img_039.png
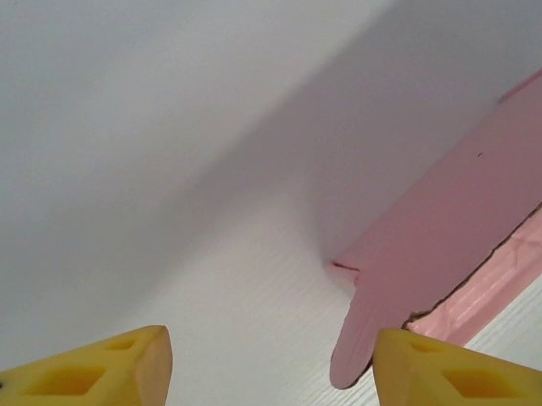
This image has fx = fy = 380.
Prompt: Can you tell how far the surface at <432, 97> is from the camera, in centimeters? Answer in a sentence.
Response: Looking through the camera, the surface at <432, 97> is about 23.1cm away.

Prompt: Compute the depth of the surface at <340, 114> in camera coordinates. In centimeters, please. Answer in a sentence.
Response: In camera coordinates, the surface at <340, 114> has a depth of 22.9cm.

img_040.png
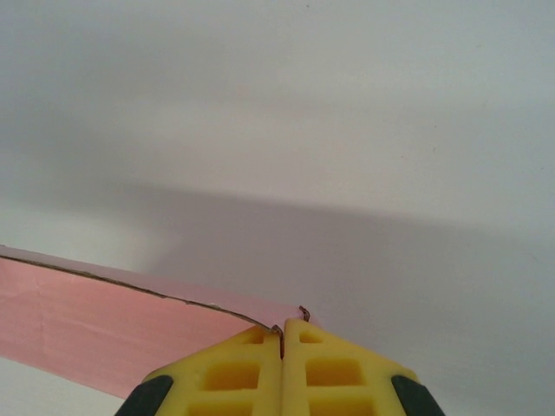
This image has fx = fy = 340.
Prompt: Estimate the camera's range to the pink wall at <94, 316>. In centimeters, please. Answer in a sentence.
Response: The depth at the pink wall at <94, 316> is 11.3cm.

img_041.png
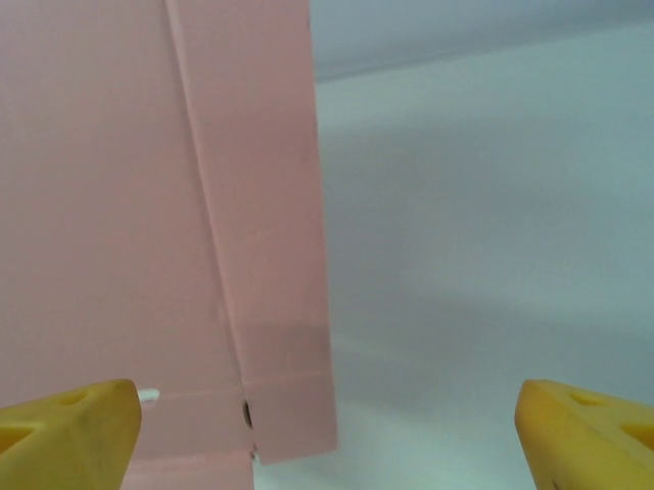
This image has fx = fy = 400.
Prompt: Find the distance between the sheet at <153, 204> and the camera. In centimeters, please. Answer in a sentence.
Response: The depth at the sheet at <153, 204> is 10.7cm.

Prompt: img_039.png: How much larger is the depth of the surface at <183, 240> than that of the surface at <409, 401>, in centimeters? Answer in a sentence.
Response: The camera's distance to the surface at <183, 240> is greater than its distance to the surface at <409, 401> by 15.0cm.

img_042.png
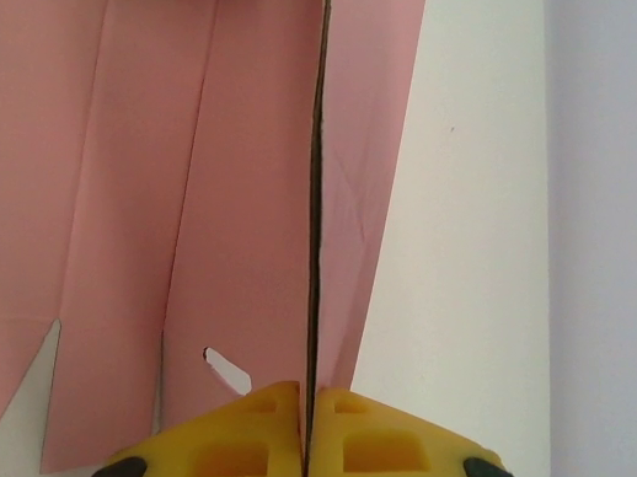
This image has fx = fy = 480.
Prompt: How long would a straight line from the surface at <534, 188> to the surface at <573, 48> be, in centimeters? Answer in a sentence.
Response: Going straight from the surface at <534, 188> to the surface at <573, 48> covers 13.9cm.

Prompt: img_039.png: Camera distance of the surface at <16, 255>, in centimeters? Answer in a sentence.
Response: As far as I can tell, the surface at <16, 255> is 21.9cm from the camera.

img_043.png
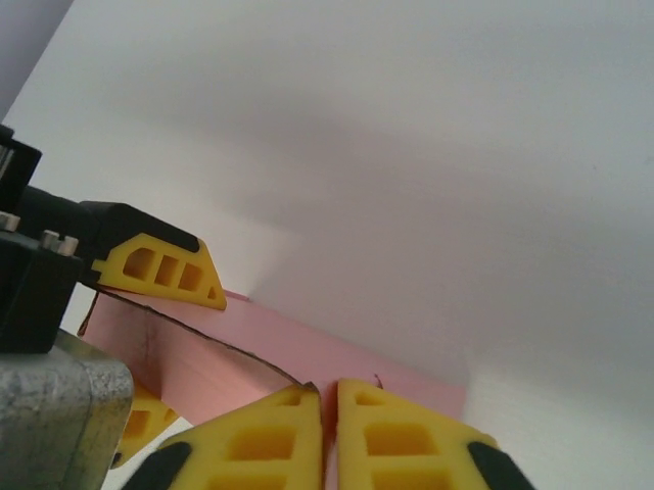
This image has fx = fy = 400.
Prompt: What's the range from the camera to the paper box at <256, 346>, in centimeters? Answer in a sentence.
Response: The range from the camera to the paper box at <256, 346> is 12.8cm.

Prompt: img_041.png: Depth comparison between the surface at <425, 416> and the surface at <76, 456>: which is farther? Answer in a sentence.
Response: Between the surface at <76, 456> and the surface at <425, 416>, the one that lies farther from the camera is the surface at <425, 416>.

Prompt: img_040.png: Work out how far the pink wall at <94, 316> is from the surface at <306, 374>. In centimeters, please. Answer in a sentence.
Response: Measured in 3D, the distance from the pink wall at <94, 316> to the surface at <306, 374> is 8.1cm.

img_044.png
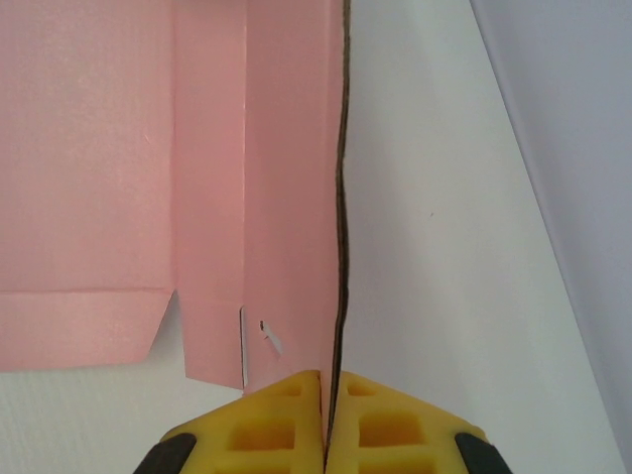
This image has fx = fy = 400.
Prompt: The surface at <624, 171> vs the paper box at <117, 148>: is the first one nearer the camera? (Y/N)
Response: N

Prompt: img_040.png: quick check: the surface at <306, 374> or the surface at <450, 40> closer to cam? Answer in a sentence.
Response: Of the two, the surface at <306, 374> and the surface at <450, 40>, the one nearest the camera is the surface at <306, 374>.

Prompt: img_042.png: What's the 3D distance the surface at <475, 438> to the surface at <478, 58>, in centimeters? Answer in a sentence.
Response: The segment joining the surface at <475, 438> and the surface at <478, 58> has a length of 26.6cm.

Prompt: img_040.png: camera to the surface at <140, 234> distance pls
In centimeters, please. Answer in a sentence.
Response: The surface at <140, 234> is at a depth of 25.7cm.

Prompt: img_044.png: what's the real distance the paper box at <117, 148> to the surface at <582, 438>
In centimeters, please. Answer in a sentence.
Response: The paper box at <117, 148> and the surface at <582, 438> sit about 44.9cm from each other.

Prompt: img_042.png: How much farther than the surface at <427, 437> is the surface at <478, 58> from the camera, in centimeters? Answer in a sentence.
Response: The range offset of the surface at <478, 58> beyond the surface at <427, 437> is 24.5cm.

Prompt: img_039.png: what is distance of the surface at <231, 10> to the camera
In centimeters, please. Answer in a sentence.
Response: The distance between the camera and the surface at <231, 10> comes out to 23.2cm.

